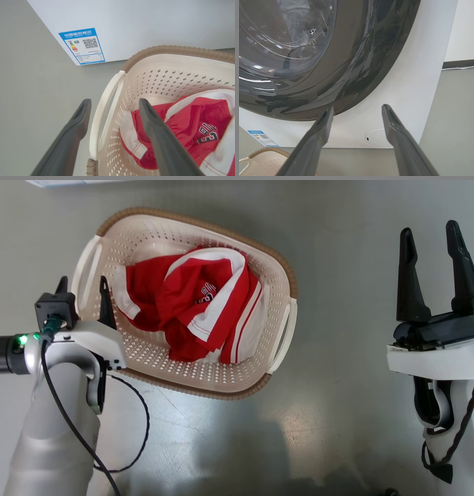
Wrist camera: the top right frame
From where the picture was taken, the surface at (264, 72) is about 0.256 m away.
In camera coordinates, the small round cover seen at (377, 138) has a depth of 0.345 m.
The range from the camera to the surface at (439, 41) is 0.164 m.
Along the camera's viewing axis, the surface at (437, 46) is 0.168 m out.
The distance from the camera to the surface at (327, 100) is 0.226 m.
